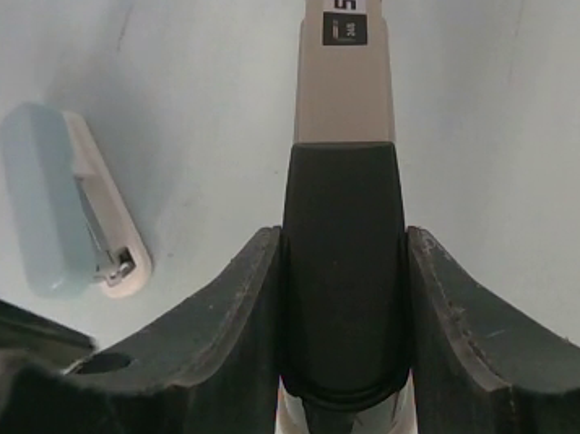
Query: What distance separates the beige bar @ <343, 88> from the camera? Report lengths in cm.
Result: Close to 16.8 cm.
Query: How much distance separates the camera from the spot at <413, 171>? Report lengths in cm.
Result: It's about 27.0 cm away.
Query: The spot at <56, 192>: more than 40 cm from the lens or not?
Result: no
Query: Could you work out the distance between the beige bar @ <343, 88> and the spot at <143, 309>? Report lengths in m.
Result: It's about 0.203 m.
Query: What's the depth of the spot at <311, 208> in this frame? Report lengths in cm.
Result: That's 14.5 cm.
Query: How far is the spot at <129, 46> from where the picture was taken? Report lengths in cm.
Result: About 34.4 cm.
